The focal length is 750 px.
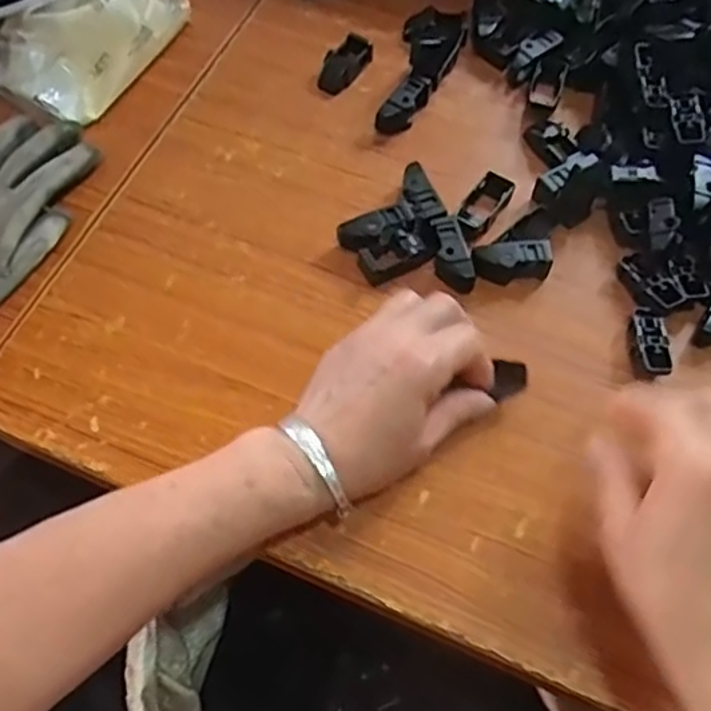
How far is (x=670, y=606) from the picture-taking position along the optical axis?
1.016 feet

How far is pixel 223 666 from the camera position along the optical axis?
550mm

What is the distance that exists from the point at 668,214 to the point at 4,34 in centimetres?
48.2

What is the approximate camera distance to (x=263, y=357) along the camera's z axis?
46.8 cm

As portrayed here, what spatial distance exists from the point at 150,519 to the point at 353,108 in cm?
35.1

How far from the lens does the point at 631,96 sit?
0.51 meters

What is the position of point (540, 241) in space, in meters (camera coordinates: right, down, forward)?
(0.120, -0.074, 0.483)

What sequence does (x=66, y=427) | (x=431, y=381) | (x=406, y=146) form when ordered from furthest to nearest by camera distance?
(x=406, y=146) > (x=66, y=427) > (x=431, y=381)

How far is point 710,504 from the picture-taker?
31.3cm

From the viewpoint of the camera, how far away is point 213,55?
593 mm

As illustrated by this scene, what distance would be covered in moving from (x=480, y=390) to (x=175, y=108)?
32.1cm

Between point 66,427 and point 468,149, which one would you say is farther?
point 468,149

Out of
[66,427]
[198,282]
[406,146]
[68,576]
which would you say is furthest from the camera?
[406,146]

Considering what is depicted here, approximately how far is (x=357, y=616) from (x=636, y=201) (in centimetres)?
35.3

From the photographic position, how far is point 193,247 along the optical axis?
50.6cm

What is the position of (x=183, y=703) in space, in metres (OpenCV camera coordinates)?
(-0.102, 0.206, 0.443)

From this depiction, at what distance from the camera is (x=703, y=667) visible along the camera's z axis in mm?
298

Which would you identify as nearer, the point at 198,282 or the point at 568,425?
the point at 568,425

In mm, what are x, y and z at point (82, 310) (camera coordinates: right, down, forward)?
(-176, -29, 483)

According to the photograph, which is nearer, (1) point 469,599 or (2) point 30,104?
(1) point 469,599

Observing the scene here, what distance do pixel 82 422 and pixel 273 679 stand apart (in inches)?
9.44

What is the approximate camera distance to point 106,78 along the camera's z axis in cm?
56.5

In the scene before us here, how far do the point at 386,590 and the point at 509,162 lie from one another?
0.31 m
